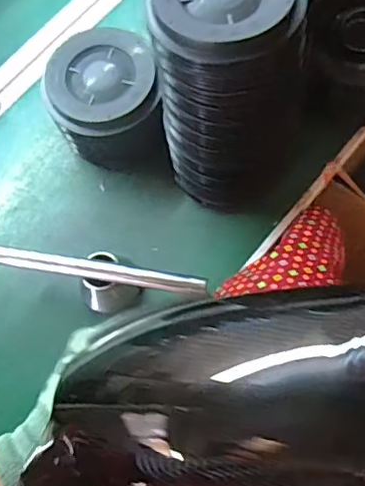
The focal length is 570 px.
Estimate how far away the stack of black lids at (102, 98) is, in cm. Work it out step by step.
Opposite edges: (105, 27), (105, 169)
Actual size: about 15.0 cm
Apparent size = 169 - 27 = 142 px
Depth = focal length * actual size / apparent size = 570 * 15.0 / 142 = 60.2 cm
